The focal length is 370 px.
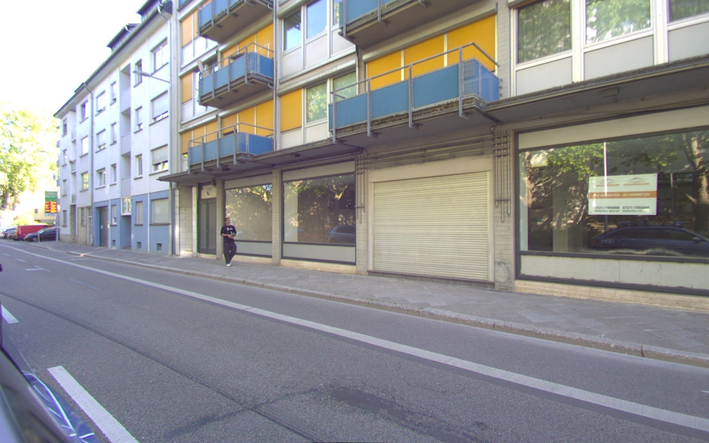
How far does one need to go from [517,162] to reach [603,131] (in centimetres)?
158

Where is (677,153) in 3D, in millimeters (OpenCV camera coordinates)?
(7265, -1438, 8160)

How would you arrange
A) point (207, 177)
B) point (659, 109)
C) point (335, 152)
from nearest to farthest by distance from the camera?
point (659, 109) → point (335, 152) → point (207, 177)

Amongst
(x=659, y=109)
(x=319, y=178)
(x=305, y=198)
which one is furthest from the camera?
(x=305, y=198)

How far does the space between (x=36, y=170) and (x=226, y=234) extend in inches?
3291

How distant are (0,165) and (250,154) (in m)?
87.6

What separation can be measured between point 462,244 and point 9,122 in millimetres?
98351

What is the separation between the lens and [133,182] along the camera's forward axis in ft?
74.8

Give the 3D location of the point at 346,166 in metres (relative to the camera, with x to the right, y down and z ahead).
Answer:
(-0.07, -1.57, 11.09)

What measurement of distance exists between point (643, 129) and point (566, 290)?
311 centimetres

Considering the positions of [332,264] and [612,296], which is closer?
[612,296]

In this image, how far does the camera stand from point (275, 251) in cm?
1318

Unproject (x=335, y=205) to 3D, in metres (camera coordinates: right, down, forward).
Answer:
(-0.77, -0.80, 21.02)

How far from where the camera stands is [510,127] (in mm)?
7791

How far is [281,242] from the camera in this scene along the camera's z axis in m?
13.1

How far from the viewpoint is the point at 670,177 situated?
12.2 meters

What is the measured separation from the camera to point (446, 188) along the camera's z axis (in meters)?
8.94

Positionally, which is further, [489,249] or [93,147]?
[93,147]

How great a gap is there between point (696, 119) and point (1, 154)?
96762mm

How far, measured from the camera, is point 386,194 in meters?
10.1

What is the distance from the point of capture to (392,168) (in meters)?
9.94

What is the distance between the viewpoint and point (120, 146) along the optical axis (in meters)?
24.7

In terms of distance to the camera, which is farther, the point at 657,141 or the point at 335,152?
the point at 335,152
